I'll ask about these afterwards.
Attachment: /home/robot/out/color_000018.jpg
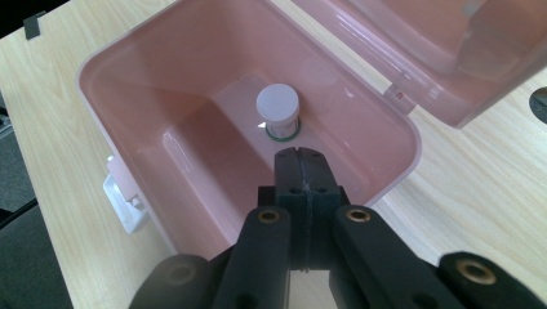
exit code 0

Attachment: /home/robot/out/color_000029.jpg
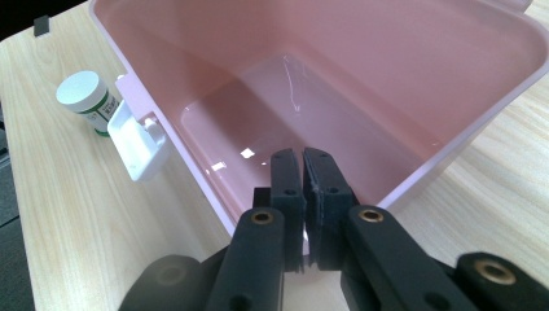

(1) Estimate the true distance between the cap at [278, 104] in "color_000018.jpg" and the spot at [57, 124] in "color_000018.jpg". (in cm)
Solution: Approximately 29.9 cm.
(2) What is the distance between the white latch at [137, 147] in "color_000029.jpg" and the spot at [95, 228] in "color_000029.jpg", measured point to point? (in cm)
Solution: Approximately 13.4 cm.
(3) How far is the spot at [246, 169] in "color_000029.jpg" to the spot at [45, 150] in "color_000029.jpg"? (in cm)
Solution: Approximately 22.0 cm.
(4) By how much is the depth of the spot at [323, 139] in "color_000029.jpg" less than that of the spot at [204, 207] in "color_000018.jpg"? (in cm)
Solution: 4.3 cm.
